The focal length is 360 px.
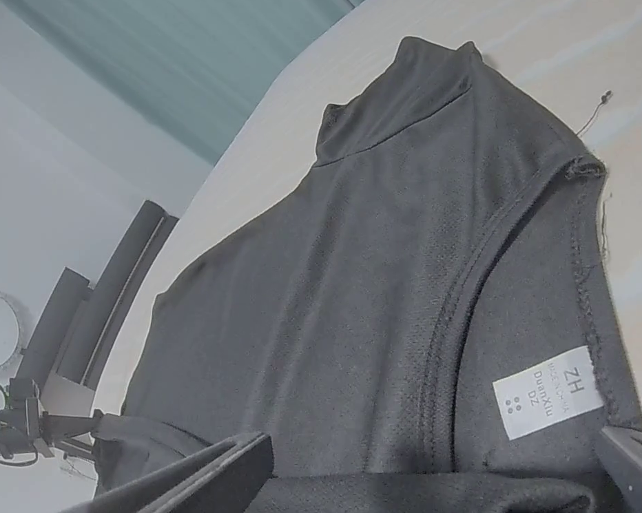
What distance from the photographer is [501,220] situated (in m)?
0.130

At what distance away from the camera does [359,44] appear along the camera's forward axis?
0.585 m

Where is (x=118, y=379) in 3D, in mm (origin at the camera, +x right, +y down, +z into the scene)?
(-397, 227, 654)

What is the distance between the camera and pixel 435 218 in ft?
0.559

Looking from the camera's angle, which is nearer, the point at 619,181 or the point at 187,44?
the point at 619,181

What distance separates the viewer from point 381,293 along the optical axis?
0.172 meters

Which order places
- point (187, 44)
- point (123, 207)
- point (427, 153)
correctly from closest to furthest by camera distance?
point (427, 153)
point (187, 44)
point (123, 207)

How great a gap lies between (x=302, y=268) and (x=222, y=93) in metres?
2.190

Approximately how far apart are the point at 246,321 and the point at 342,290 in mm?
111

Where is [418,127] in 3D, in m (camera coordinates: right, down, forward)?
(0.063, -0.088, 0.229)

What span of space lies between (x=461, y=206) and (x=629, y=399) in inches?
4.38

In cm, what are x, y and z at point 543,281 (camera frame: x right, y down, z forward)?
(7.6, 0.9, 10.8)

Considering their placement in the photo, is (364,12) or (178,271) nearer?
(178,271)

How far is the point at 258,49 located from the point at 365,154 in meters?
1.830

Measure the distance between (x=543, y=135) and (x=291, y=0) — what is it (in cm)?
175.6

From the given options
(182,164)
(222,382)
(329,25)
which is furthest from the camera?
(182,164)

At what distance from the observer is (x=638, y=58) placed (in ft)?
0.376

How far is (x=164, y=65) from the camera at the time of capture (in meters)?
2.024

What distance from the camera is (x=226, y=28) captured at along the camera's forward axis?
1.700 meters

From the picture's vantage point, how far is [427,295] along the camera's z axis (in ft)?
0.483

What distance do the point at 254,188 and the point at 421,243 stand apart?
380 mm

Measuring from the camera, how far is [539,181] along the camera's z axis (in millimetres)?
122

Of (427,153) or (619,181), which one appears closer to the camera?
(619,181)
